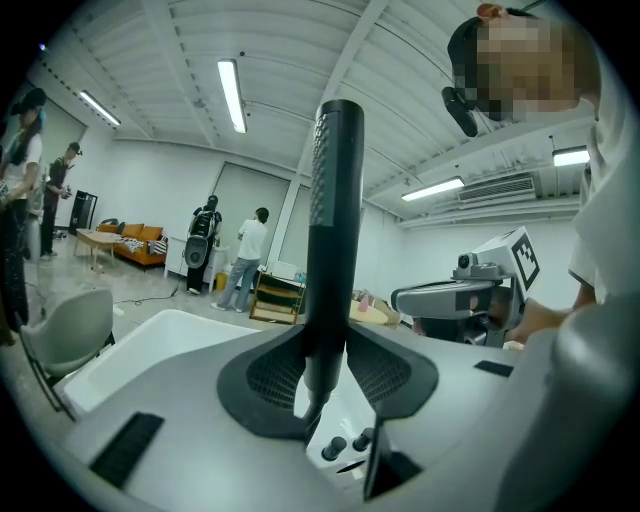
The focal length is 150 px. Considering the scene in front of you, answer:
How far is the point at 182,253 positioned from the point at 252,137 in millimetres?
2436

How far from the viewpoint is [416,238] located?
3736 millimetres

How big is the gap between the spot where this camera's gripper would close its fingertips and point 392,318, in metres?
3.117

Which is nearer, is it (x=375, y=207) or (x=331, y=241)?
(x=331, y=241)

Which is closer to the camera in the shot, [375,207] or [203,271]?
[203,271]

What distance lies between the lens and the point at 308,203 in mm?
3349

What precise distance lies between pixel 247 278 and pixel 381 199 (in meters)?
3.399

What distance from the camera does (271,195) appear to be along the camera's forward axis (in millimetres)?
3083

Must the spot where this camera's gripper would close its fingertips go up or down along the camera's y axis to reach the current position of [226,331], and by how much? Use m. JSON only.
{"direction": "down", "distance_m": 0.399}

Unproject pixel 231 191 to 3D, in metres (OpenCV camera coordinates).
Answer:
(-1.937, -1.371, 2.813)

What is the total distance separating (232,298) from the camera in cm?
233.3

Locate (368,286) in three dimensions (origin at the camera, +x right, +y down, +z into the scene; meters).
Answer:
(1.193, 0.801, 3.788)

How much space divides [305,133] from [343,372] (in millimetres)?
3017

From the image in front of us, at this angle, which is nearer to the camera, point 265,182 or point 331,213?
point 331,213

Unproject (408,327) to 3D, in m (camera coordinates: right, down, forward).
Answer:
(2.153, 1.803, 3.291)

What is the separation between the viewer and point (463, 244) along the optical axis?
2.538 m

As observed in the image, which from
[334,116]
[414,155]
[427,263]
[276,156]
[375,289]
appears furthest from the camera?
[375,289]

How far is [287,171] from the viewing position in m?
3.079

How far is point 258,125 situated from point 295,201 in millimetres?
1679

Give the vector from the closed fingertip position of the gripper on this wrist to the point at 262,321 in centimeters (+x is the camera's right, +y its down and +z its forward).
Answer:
(-85.4, 88.0, 185.4)

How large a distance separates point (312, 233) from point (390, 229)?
4.335m

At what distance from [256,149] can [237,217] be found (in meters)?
1.486

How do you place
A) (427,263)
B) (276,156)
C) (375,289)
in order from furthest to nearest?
(375,289) > (427,263) > (276,156)

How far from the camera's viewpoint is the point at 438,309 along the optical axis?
11.6cm

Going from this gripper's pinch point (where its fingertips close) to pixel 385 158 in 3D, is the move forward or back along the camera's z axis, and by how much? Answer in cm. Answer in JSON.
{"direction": "forward", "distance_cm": 173.1}

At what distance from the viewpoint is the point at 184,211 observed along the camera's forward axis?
7.917ft

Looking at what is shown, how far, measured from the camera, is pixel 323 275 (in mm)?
85
